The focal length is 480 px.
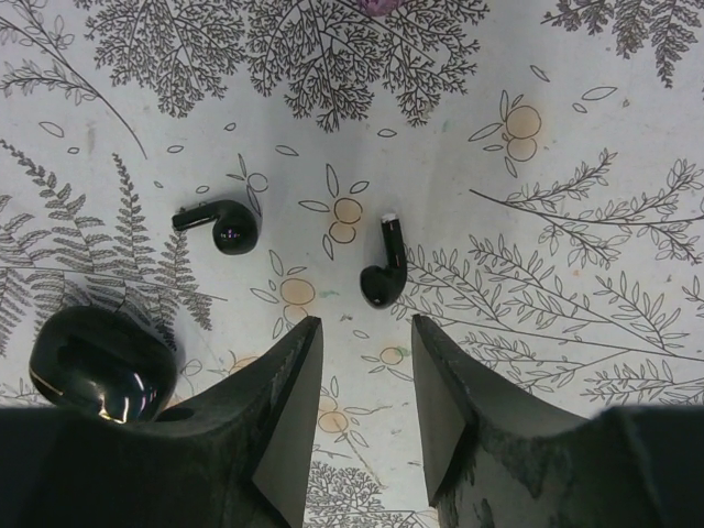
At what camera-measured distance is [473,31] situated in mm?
133

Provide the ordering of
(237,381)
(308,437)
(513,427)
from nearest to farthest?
1. (513,427)
2. (237,381)
3. (308,437)

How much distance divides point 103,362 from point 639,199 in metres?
0.19

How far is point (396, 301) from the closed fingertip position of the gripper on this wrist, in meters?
0.03

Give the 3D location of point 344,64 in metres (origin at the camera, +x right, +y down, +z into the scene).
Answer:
(-0.002, -0.059, 0.142)

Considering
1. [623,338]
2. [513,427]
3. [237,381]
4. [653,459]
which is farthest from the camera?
[623,338]

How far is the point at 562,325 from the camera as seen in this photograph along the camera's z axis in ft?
0.54

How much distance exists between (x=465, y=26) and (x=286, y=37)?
0.05 meters

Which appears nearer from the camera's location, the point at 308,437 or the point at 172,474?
the point at 172,474

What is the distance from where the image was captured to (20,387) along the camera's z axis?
21.6 cm

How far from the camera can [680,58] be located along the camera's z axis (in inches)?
5.03

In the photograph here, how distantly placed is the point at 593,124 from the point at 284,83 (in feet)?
0.31

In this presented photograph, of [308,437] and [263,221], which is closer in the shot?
[308,437]

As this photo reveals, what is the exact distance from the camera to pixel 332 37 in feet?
0.46

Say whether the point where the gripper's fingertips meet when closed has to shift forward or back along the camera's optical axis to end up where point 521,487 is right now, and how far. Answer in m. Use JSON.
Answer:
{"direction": "back", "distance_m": 0.099}

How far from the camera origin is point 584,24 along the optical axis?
12.8 centimetres

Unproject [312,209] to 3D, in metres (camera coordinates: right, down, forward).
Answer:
(-0.013, -0.018, 0.161)

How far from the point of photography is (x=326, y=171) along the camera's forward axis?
6.13 inches

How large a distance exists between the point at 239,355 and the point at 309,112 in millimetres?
98

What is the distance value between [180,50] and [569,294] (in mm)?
148

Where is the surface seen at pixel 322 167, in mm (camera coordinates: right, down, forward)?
(-9, -31, 155)

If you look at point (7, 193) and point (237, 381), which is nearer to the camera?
point (237, 381)

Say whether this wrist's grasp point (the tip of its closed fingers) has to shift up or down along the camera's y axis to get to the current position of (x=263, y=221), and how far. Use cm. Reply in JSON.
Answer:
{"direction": "up", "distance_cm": 3.5}

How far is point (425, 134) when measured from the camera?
0.480 ft

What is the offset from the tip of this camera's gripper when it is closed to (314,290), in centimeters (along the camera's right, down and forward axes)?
(-1.8, -1.0, 2.5)

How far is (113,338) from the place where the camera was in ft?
0.58

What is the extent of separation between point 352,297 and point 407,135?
0.06 meters
